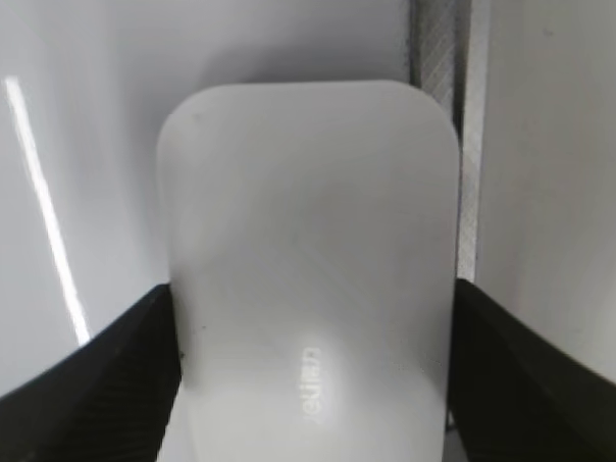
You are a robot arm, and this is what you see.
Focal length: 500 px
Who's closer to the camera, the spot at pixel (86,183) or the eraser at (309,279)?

the eraser at (309,279)

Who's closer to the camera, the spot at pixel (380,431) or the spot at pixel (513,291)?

the spot at pixel (380,431)

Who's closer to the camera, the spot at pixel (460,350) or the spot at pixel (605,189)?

the spot at pixel (460,350)

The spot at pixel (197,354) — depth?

4.4 inches

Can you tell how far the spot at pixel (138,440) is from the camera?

3.6 inches

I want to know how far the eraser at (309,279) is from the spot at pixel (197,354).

1.2 inches

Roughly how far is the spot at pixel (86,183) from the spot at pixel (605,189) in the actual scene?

5.7 inches

